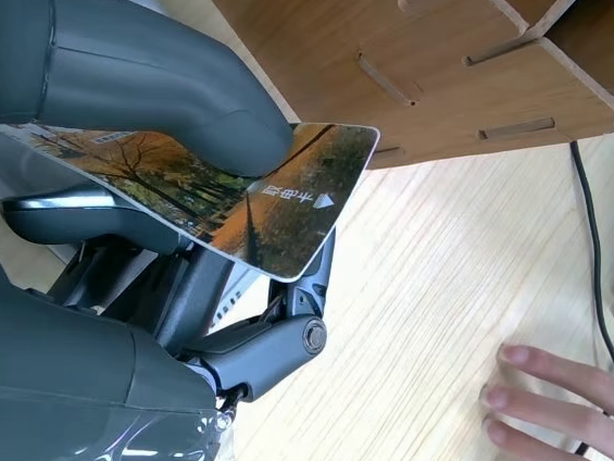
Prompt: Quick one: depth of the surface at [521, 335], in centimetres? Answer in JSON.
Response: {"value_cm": 32.6}

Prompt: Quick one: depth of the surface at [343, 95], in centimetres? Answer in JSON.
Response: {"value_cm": 19.2}

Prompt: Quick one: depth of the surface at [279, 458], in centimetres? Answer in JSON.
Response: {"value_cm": 22.9}

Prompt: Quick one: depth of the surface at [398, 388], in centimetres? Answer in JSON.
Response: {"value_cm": 26.9}

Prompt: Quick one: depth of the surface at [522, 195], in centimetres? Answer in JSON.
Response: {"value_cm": 32.4}

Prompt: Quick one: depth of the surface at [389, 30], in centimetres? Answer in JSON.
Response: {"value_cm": 15.3}

